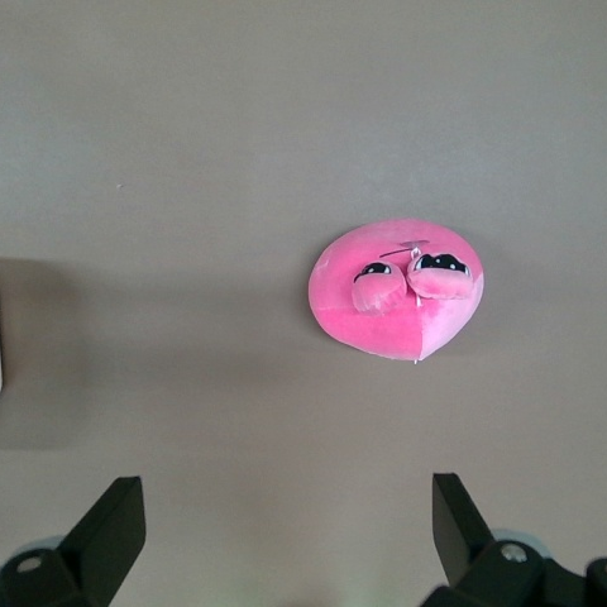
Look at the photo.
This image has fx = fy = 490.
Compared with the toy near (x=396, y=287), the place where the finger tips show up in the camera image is lower.
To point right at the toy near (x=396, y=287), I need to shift 78 millimetres to the right and 45 millimetres up.
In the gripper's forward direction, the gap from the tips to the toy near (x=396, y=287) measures 266 millimetres.
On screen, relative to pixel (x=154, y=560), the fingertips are higher.
